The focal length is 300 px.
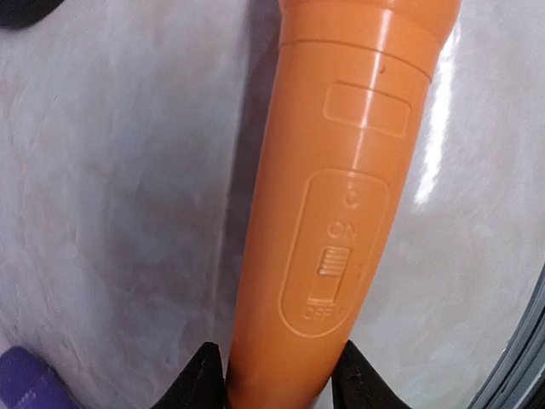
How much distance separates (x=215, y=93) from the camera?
0.093m

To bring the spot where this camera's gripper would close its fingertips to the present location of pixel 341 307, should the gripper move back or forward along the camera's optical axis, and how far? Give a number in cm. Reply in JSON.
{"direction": "back", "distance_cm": 3.0}

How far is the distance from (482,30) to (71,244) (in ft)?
0.617

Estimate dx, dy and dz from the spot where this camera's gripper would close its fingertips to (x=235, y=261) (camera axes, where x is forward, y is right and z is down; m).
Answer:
(0.011, -0.015, -0.031)

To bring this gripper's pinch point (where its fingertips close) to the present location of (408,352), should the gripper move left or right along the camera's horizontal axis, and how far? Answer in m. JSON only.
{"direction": "right", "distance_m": 0.053}

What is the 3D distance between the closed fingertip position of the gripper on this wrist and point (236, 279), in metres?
0.031

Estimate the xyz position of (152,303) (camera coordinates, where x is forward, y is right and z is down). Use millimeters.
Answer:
(116, -51, 42)

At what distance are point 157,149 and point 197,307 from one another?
0.062 m

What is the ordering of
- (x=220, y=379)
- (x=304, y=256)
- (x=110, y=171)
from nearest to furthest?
(x=304, y=256), (x=220, y=379), (x=110, y=171)

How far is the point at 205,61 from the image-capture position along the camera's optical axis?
9.0 cm

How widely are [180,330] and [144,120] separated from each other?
86 mm

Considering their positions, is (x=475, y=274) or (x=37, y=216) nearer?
(x=475, y=274)

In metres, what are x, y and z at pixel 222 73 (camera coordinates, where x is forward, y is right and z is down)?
(0.091, -0.016, -0.043)

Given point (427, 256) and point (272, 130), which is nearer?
point (272, 130)

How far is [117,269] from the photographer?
0.379ft

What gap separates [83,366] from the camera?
140 millimetres

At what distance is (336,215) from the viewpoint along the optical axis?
0.057m

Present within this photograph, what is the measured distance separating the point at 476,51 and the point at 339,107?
0.225 feet

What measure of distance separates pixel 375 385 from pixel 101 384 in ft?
0.545

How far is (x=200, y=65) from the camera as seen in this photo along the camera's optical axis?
0.299 feet

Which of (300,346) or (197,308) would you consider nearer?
(300,346)

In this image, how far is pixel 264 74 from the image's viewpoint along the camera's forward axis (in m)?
0.089

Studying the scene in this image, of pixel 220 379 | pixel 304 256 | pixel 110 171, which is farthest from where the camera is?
pixel 110 171

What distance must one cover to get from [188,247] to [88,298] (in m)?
0.069

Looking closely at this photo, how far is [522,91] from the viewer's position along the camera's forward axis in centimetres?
7.5

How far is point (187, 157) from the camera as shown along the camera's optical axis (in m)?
0.099

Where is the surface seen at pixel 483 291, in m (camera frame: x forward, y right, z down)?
(0.093, 0.081, 0.033)
